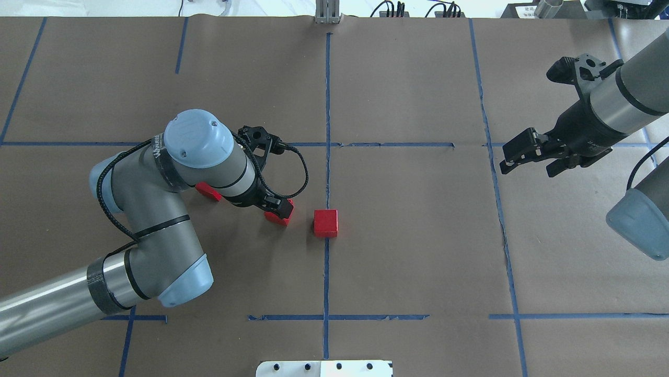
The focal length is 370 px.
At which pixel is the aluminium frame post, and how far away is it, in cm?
(326, 11), 99.0 cm
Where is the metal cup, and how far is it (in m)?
(545, 9), 1.078 m
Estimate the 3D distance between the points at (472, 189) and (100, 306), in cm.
74.8
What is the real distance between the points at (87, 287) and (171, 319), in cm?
32.4
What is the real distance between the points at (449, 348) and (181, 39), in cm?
102.1
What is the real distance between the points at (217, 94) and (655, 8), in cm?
131.3
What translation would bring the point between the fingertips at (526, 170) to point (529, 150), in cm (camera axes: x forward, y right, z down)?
-8.9, -4.1, -2.6
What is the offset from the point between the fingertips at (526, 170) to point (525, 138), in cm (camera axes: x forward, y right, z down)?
-9.2, -4.9, -4.2
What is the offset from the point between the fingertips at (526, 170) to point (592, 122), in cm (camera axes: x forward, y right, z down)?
-15.9, 0.2, -5.3
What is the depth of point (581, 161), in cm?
58.8
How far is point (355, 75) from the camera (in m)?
0.974
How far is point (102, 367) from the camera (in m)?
0.715
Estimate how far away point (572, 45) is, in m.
1.017
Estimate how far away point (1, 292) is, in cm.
76.3
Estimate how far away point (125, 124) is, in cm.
90.8
